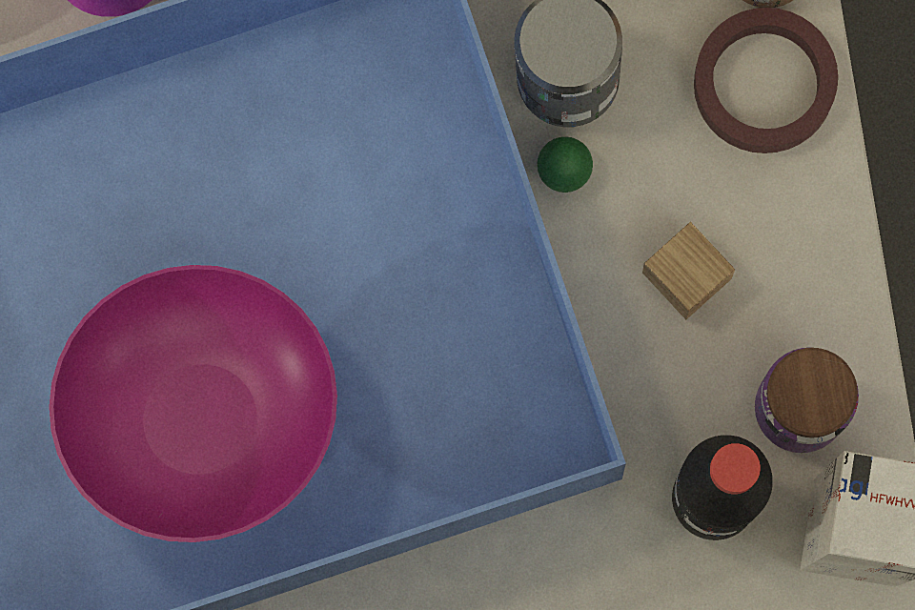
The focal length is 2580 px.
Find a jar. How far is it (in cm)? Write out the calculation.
Location: (806, 399)
Opposite edges: (772, 365), (839, 433)
Apparent size = sqrt((839 - 772)^2 + (433 - 365)^2) = 95 px
Real size: about 6.3 cm
Distance = focal length * real size / apparent size = 2580 * 6.3 / 95 = 171.1 cm
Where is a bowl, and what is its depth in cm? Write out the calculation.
Location: (193, 403)
Opposite edges: (91, 504), (294, 302)
Apparent size = sqrt((294 - 91)^2 + (504 - 302)^2) = 286 px
Real size: about 19.3 cm
Distance = focal length * real size / apparent size = 2580 * 19.3 / 286 = 174.1 cm
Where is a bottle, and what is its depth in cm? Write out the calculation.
Location: (721, 487)
Opposite edges: (688, 454), (752, 519)
Apparent size = sqrt((752 - 688)^2 + (519 - 454)^2) = 91 px
Real size: about 5.9 cm
Distance = focal length * real size / apparent size = 2580 * 5.9 / 91 = 167.3 cm
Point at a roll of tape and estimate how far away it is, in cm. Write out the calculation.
Location: (788, 30)
Opposite edges: (748, 151), (783, 9)
Apparent size = sqrt((783 - 748)^2 + (151 - 9)^2) = 146 px
Real size: about 10.5 cm
Distance = focal length * real size / apparent size = 2580 * 10.5 / 146 = 185.5 cm
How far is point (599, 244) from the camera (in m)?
1.849
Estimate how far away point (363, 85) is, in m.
1.872
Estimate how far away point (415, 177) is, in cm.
185.9
